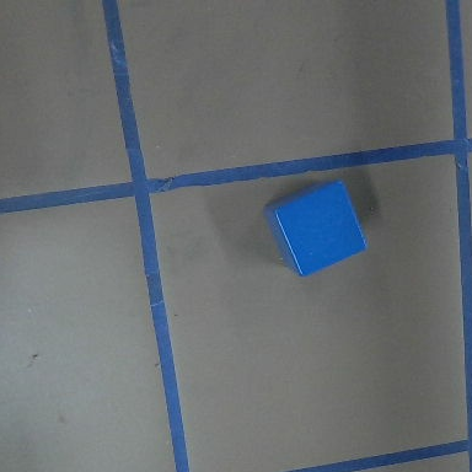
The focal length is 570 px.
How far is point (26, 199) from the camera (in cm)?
39.8
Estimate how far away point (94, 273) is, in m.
0.412
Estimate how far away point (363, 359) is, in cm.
44.7
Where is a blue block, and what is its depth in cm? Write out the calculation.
Pixel: (314, 221)
Edge pixels: (301, 192), (331, 264)
Apparent span = sqrt((331 - 301)**2 + (264 - 192)**2) = 78 px
True span ~ 5.1 cm
Distance = focal length * true span / apparent span = 570 * 5.1 / 78 = 37.3 cm
